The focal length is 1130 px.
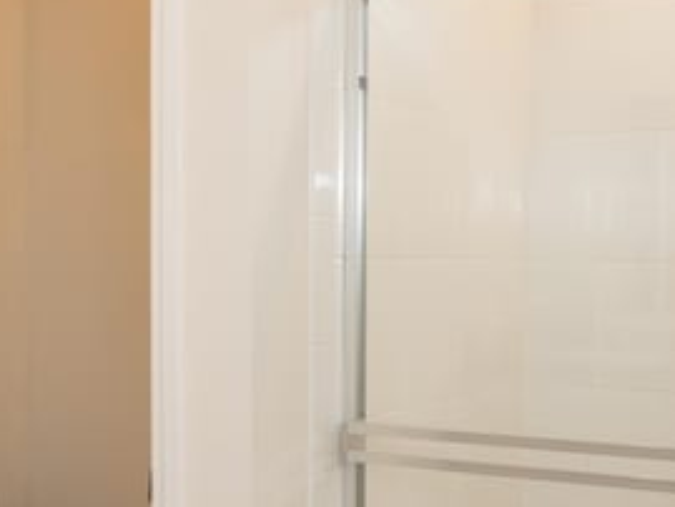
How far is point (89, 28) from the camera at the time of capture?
347 centimetres

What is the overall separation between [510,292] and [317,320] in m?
0.41

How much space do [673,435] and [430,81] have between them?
791 millimetres

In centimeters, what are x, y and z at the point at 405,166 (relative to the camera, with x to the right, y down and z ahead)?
(13, -16, 208)

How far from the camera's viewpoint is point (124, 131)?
339 cm

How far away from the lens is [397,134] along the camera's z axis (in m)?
2.08

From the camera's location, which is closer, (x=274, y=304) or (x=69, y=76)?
(x=274, y=304)

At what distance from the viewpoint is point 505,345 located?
212cm

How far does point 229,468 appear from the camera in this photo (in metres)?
1.81

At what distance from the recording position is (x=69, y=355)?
3.51 metres

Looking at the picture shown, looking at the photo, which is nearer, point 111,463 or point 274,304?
point 274,304

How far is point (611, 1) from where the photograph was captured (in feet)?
6.51

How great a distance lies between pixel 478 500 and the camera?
2140 mm

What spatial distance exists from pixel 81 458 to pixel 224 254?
188 cm

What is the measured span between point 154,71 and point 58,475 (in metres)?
1.98

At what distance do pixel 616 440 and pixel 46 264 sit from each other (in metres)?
2.10

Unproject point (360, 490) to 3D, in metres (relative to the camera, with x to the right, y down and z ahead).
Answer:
(0.04, 0.43, 2.03)

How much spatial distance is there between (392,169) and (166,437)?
2.04ft

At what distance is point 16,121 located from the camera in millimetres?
3598

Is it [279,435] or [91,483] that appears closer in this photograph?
[279,435]

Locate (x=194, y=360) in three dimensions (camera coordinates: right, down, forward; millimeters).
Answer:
(-223, 171, 1839)
